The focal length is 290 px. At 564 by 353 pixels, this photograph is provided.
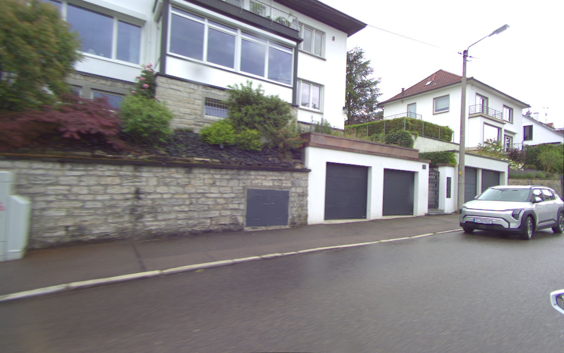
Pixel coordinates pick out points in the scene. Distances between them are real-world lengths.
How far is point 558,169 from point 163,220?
32874mm

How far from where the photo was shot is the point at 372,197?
39.0ft

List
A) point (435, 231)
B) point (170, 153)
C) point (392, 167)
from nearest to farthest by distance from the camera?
point (170, 153) < point (435, 231) < point (392, 167)

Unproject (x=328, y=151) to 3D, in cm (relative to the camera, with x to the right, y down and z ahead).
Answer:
(162, -97, 1058)

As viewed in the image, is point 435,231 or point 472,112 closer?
point 435,231

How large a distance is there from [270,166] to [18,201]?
233 inches

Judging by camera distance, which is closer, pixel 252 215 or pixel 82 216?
pixel 82 216

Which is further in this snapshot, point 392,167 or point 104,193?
point 392,167

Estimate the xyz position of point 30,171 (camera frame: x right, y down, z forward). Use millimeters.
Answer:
(-5339, -151, 6080)

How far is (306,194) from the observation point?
1006 cm

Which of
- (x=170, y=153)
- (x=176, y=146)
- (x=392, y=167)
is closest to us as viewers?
(x=170, y=153)

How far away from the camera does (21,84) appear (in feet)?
21.0

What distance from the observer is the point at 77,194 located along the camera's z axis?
6481 mm

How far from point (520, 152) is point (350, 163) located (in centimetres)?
2597

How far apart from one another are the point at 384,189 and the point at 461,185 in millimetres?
5244

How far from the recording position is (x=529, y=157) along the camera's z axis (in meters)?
27.4

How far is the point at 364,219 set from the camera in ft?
36.9

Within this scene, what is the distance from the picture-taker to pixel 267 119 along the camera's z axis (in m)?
10.6

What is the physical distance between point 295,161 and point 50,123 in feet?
21.9

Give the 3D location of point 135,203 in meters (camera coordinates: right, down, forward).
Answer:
(-3.64, 0.57, 7.09)

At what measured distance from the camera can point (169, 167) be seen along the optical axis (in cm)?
754

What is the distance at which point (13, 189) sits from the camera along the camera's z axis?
19.3ft

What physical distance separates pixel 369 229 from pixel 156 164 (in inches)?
264
